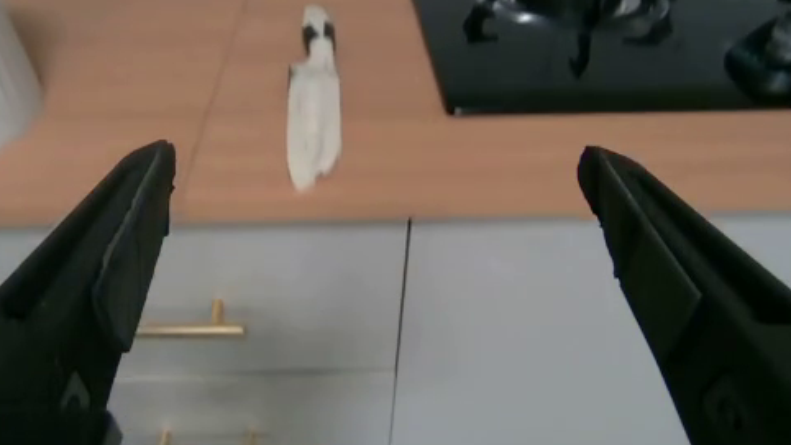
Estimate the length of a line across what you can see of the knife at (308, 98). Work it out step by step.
Physical span ≈ 4.1 cm
Edge pixels: (288, 98), (340, 98)
Apparent span = 340 - 288 = 52 px
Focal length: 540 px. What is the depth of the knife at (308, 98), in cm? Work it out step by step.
Distance from the camera = focal length × physical span / apparent span = 540 × 4.1 / 52 = 42.6 cm
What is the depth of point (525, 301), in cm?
48.7
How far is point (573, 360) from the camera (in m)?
0.565
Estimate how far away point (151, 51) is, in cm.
49.9
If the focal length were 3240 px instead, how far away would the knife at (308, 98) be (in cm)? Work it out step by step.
Distance from the camera = focal length × physical span / apparent span = 3240 × 4.1 / 52 = 255.5 cm
